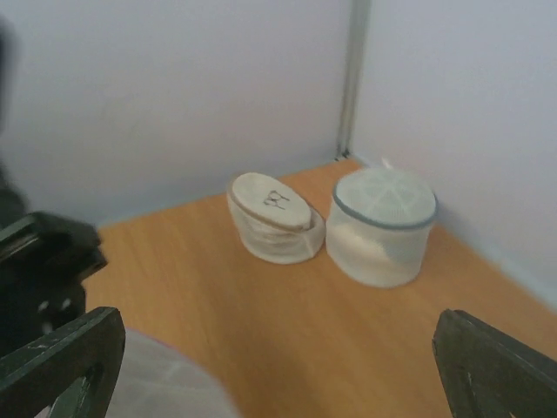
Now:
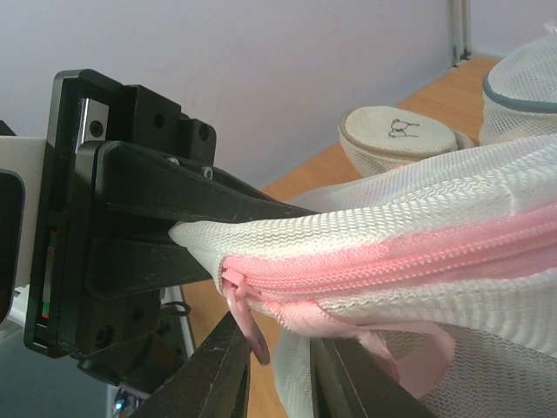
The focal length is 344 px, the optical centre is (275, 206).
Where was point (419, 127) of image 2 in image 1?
[289, 202]
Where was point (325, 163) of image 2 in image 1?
[213, 206]
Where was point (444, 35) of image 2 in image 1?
[333, 134]
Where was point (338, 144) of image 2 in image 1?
[228, 193]
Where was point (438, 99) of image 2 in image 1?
[314, 182]
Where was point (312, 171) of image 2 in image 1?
[199, 210]
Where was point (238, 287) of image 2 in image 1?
moved
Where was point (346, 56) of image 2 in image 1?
[255, 125]
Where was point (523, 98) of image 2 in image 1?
[350, 207]
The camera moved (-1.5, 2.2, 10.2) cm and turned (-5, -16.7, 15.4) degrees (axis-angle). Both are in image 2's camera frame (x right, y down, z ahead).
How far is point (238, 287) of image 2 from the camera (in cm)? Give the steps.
Same point in image 1: it moved, so can't triangulate
Depth by eye ≈ 8.0 cm
